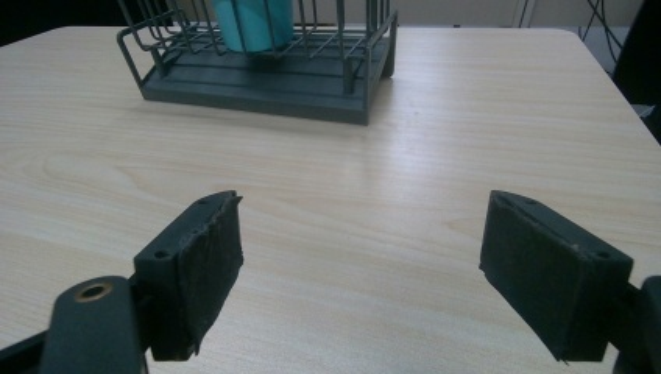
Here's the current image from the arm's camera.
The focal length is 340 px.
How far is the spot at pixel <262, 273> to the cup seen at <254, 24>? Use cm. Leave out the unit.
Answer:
19.1
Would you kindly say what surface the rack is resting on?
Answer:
A light wood-grain tabletop
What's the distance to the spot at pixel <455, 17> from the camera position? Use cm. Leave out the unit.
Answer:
147.5
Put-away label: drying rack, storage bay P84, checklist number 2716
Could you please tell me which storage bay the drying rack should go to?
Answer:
Bay P84
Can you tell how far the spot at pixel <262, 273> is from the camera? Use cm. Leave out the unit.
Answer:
16.9
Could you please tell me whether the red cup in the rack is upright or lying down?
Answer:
The cup in the rack is actually turquoise blue, not red.
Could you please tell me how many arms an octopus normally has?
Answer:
An octopus normally has eight arms.
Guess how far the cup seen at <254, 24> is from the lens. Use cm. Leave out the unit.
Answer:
25.7
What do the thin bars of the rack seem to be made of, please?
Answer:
Coated metal wire
